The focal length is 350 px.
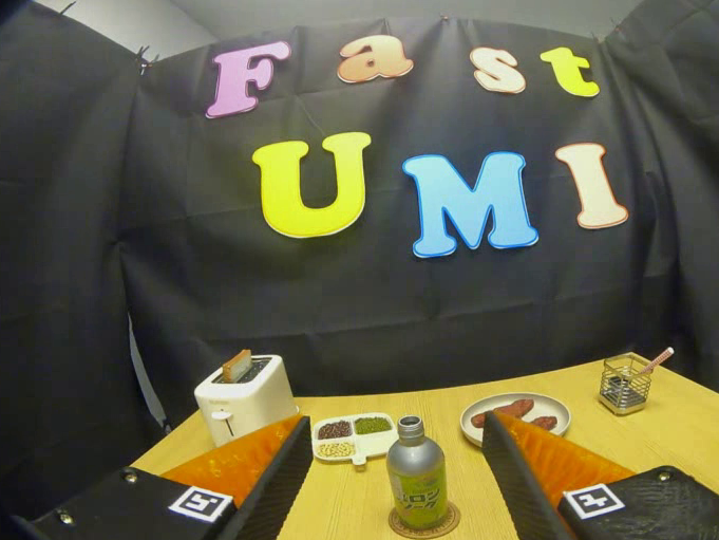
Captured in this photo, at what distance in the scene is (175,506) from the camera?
5.9 cm

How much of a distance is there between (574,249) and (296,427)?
95.2 centimetres

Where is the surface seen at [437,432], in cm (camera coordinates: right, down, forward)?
(13.4, 33.6, 54.8)

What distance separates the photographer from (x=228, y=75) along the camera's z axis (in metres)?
0.898

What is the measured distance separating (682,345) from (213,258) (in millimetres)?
1412

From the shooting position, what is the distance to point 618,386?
0.501m

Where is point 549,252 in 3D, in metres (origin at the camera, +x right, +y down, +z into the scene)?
(0.514, -0.061, 0.841)

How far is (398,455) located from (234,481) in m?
0.249

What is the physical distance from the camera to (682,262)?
2.327ft

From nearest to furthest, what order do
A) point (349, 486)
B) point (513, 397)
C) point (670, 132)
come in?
point (349, 486) < point (513, 397) < point (670, 132)

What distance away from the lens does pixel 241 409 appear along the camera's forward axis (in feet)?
1.573

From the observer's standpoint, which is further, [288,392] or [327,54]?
[327,54]

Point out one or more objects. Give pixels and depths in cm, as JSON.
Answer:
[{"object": "toaster", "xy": [244, 395], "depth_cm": 48.6}, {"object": "table", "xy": [665, 440], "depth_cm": 31.3}, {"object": "cup", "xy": [624, 384], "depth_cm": 48.7}, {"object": "coaster", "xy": [433, 533], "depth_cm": 28.4}, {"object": "bottle", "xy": [417, 482], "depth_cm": 27.1}]

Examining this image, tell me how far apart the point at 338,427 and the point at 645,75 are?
5.241 ft

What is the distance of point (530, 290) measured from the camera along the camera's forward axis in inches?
33.10

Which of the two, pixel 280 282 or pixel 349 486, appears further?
pixel 280 282

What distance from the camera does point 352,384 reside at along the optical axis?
0.846 meters

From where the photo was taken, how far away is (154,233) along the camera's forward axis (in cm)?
86.7
